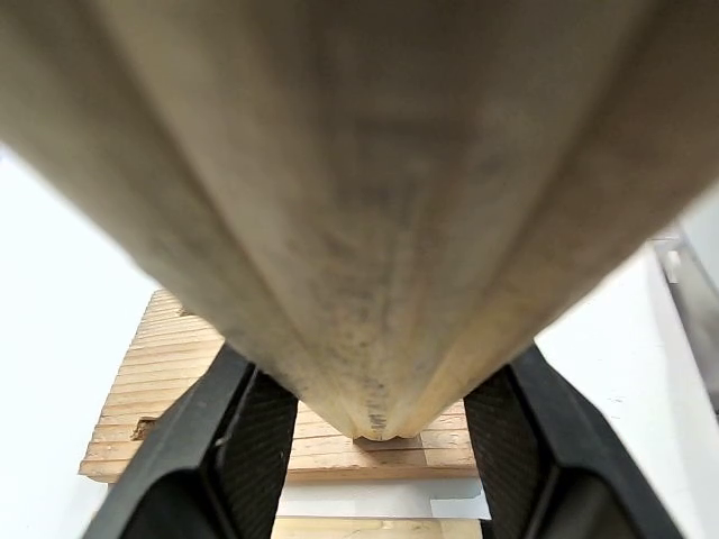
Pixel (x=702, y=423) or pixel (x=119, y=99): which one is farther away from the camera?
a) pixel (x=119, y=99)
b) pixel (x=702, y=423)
b
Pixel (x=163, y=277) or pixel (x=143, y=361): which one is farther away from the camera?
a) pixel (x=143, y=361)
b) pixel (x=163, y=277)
a
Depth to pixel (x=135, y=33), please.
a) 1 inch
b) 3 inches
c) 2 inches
a
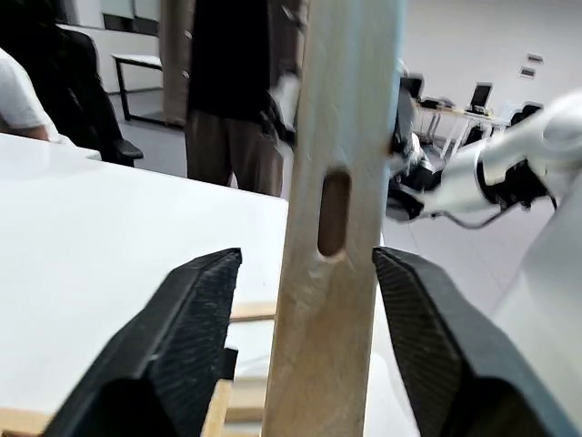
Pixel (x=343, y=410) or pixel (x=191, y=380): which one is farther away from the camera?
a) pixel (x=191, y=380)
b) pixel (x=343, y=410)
b
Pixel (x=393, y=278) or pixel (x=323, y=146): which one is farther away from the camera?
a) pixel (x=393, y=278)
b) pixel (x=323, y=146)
b
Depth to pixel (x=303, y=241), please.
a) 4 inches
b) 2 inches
a
